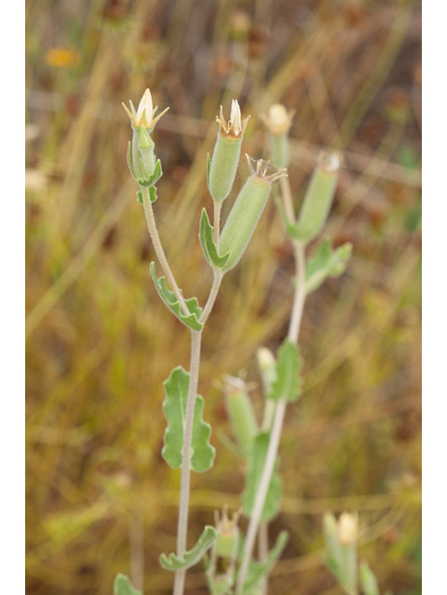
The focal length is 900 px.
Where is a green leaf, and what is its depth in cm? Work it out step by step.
Location: (178, 425)
Edges: (173, 369), (195, 470)
Size in pixels = √((195 - 173)² + (470 - 369)²) = 103 px
Real size ≈ 2.5 cm
Depth = focal length · real size / size in pixels = 900 · 2.5 / 103 = 21.8 cm
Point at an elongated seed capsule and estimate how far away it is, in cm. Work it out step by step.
Location: (226, 152)
Edges: (217, 202), (236, 100)
Size in pixels = √((236 - 217)² + (202 - 100)²) = 104 px
Real size ≈ 2.1 cm
Depth = focal length · real size / size in pixels = 900 · 2.1 / 104 = 18.2 cm
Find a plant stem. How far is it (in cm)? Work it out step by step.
Location: (160, 247)
Edges: (140, 186), (185, 313)
Size in pixels = √((185 - 140)² + (313 - 186)²) = 135 px
Real size ≈ 2.8 cm
Depth = focal length · real size / size in pixels = 900 · 2.8 / 135 = 18.7 cm
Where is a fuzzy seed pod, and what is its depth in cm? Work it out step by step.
Location: (246, 213)
Edges: (222, 270), (267, 165)
Size in pixels = √((267 - 222)² + (270 - 165)²) = 114 px
Real size ≈ 2.5 cm
Depth = focal length · real size / size in pixels = 900 · 2.5 / 114 = 19.7 cm
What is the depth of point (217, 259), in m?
0.194
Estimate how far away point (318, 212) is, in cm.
27.8
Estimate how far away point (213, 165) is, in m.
0.190
